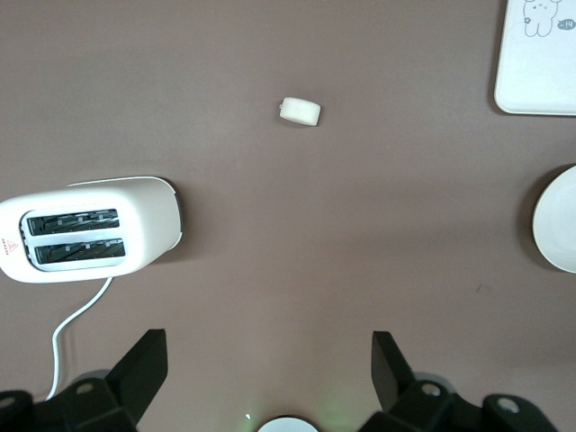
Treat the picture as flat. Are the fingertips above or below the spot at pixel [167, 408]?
above

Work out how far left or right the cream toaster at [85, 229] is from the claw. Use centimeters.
28.9 centimeters to the left

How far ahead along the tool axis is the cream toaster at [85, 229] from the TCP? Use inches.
about 13.5 inches

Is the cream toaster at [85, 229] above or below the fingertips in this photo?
above

